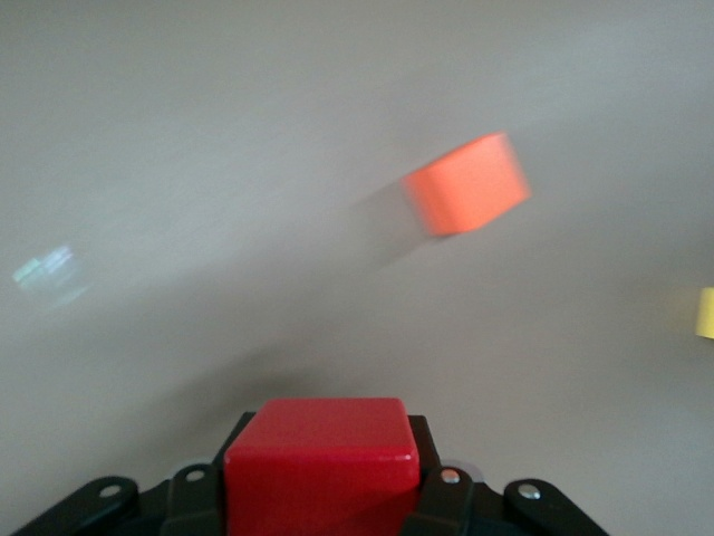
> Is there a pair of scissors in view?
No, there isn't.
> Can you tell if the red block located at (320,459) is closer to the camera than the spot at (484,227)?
Yes.
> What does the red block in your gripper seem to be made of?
Smooth, shiny plastic, by the look of it.
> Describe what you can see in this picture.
A black gripper holds a red block above a plain grey surface, where there is an orange cube, a small clear shiny object on the left and part of a yellow object at the right edge.
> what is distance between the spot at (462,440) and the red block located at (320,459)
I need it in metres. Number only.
0.262
